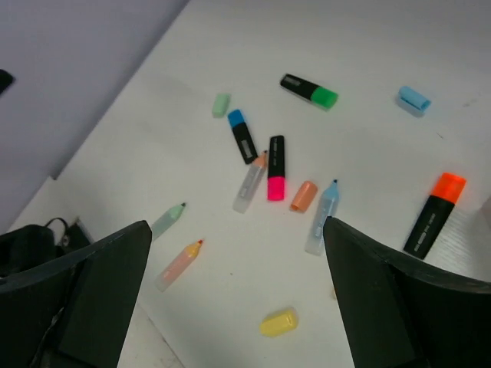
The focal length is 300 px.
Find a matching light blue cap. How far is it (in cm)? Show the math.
Pixel: (408, 95)
Opposite edges: (400, 90), (427, 107)
Apparent size = sqrt((427 - 400)**2 + (107 - 90)**2) = 32 px
Actual size ~ 4.2 cm
Distance = focal length * actual size / apparent size = 300 * 4.2 / 32 = 39.4 cm
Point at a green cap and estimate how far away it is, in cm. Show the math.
Pixel: (323, 97)
Opposite edges: (314, 92), (334, 103)
Apparent size = sqrt((334 - 314)**2 + (103 - 92)**2) = 23 px
Actual size ~ 3.5 cm
Distance = focal length * actual size / apparent size = 300 * 3.5 / 23 = 45.7 cm
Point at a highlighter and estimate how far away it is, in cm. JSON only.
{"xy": [442, 199], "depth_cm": 33.9}
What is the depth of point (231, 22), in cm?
62.9
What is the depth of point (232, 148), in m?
0.511
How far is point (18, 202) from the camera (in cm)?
70.3
